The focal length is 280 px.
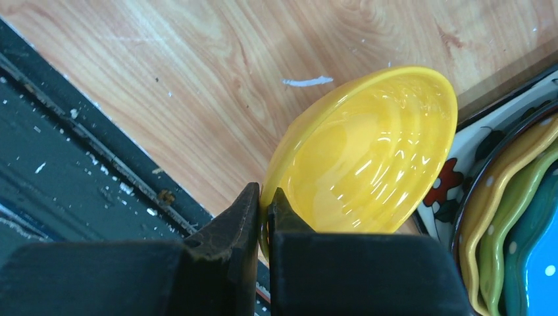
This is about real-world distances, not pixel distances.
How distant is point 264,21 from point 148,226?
0.158m

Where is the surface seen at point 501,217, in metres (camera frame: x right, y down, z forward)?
(0.136, 0.037, 0.169)

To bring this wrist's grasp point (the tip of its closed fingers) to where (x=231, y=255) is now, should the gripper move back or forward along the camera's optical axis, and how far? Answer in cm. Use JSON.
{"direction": "back", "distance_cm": 8.8}

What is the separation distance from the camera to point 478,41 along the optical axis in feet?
0.622

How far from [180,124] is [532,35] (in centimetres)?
24.7

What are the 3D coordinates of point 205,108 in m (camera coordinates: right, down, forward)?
(-0.044, -0.030, 0.178)

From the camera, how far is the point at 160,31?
159 mm

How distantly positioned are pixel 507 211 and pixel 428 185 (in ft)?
0.155

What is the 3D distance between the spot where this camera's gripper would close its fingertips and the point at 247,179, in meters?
0.051

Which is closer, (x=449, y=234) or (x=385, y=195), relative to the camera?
(x=385, y=195)

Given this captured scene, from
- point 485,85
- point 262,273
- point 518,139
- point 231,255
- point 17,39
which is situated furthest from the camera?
point 262,273

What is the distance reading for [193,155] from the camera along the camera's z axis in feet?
0.612

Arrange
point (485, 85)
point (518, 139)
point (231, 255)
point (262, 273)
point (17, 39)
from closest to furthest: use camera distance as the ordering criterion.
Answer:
point (231, 255), point (17, 39), point (518, 139), point (485, 85), point (262, 273)

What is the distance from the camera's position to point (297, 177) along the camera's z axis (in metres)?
0.164

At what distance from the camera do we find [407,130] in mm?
168

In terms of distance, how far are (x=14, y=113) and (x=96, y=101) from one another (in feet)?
0.152

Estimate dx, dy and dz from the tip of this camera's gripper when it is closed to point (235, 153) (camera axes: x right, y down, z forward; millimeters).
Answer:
(-21, -20, 41)

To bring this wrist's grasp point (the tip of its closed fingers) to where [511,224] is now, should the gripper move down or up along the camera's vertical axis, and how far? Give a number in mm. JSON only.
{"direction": "down", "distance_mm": 22}

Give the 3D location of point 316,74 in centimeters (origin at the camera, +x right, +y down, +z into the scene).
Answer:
(2.6, -5.2, 18.1)

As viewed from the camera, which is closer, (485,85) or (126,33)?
(126,33)

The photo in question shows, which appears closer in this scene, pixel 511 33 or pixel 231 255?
pixel 231 255

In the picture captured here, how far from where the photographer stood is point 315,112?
0.118 metres

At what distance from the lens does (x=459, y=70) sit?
0.195 meters

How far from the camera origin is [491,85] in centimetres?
20.2

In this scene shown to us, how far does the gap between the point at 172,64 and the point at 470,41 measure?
0.640ft

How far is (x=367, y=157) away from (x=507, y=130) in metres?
0.111

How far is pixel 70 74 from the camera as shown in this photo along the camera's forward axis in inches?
6.28
